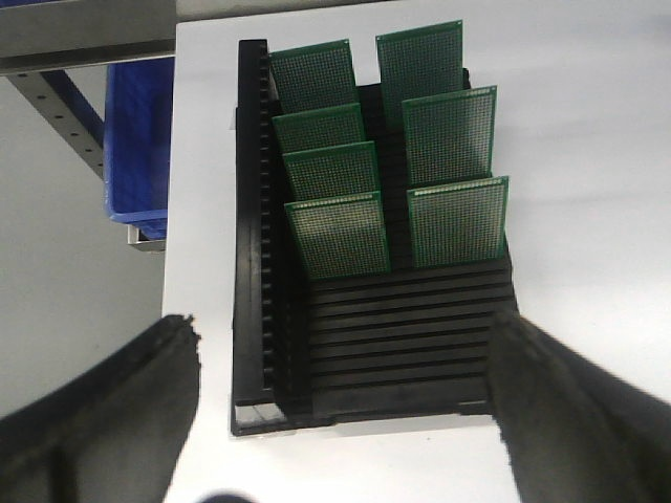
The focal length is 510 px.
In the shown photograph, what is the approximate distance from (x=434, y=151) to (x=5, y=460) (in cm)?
33.0

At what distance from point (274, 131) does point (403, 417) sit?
0.688ft

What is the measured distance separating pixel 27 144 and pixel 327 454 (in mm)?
1348

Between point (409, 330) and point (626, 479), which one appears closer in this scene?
point (626, 479)

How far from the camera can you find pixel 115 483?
8.0 centimetres

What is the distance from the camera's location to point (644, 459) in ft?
0.208

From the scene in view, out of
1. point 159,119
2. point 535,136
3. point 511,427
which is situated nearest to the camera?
point 511,427

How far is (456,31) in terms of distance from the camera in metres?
0.353

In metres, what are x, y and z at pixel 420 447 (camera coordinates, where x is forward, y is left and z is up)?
(0.344, -0.056, -0.146)

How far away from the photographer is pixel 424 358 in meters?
0.335

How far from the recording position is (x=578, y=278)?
0.382 meters

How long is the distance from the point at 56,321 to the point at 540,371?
4.173ft

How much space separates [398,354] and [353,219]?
95 millimetres

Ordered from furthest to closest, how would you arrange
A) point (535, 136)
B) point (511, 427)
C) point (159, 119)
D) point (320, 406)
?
point (159, 119)
point (535, 136)
point (320, 406)
point (511, 427)

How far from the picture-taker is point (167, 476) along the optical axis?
0.097 meters

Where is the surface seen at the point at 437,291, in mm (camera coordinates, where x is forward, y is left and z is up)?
(354, -70, -44)

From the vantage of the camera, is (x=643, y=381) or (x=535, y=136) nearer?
(x=643, y=381)

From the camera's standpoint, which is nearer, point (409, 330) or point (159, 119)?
point (409, 330)

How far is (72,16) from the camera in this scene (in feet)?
1.607

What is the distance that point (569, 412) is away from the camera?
79 millimetres

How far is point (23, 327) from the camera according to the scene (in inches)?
45.69

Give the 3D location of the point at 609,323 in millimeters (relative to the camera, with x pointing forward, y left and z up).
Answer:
(367, -194, -67)

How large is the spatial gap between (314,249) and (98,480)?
269 millimetres
